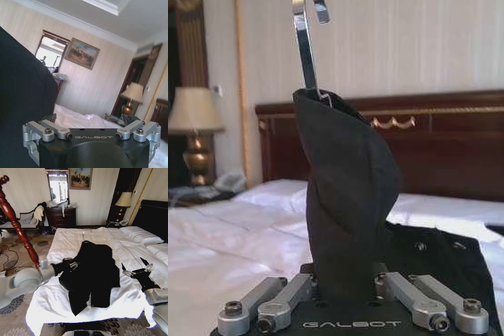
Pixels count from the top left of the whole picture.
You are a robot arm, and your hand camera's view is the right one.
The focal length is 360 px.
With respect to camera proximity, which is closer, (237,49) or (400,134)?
(400,134)

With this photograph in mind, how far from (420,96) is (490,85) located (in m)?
0.331

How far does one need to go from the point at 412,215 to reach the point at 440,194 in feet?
1.524

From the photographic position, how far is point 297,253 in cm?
116.5

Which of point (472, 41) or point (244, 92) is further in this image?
point (244, 92)

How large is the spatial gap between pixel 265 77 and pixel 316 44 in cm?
48.6

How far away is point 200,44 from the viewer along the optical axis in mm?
2824

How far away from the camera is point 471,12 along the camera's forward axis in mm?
1778

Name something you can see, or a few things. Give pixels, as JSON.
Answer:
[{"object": "bunched fabric", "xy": [342, 194]}, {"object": "hook", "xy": [305, 21]}]

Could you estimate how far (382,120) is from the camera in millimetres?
2036

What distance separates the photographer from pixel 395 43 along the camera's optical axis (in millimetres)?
1993

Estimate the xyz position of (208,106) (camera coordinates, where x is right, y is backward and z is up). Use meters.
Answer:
(-0.926, -2.575, 0.445)

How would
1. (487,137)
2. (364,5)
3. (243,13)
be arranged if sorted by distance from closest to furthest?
(487,137)
(364,5)
(243,13)

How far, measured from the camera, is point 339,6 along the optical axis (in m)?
2.148

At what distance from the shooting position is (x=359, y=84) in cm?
214.0

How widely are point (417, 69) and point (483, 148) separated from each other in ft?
1.770

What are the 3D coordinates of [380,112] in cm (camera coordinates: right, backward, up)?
(24.7, -202.7, 30.6)

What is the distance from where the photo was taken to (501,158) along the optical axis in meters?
1.740
